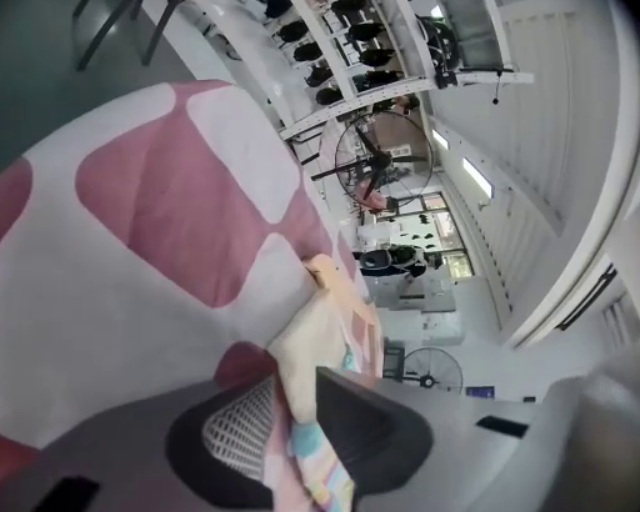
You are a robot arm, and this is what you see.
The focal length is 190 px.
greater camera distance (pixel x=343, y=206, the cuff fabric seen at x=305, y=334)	pixel x=343, y=206
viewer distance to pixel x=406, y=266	2.59 m
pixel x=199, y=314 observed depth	0.06 m
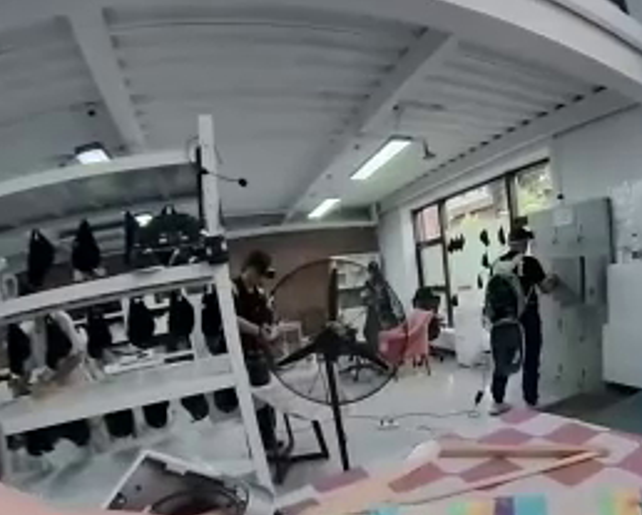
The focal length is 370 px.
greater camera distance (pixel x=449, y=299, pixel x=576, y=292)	pixel x=449, y=299
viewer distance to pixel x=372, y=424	3.06 m
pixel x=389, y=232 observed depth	6.08 m
